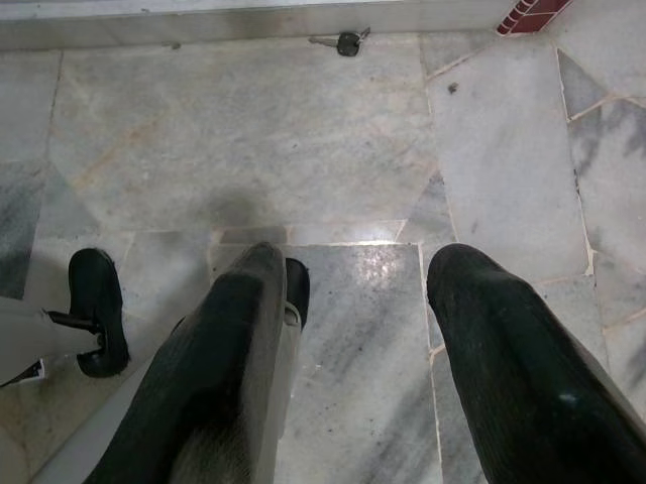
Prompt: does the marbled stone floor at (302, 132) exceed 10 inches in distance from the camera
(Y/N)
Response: Y

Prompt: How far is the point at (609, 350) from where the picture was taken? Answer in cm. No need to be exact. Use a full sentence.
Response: From where the picture was taken, the point at (609, 350) is about 62 centimetres away.

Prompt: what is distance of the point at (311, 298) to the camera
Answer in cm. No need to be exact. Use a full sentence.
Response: From the viewpoint of this photo, the point at (311, 298) is 63 centimetres away.

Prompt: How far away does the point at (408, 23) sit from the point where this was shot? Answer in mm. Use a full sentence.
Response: Relative to the camera, the point at (408, 23) sits at a depth of 609 millimetres.

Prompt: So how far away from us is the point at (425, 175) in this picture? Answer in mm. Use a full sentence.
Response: The estimated depth of the point at (425, 175) from the camera is 634 millimetres.

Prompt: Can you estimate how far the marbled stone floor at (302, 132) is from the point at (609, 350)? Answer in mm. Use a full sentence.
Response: The point at (609, 350) and the marbled stone floor at (302, 132) sit about 574 millimetres from each other.

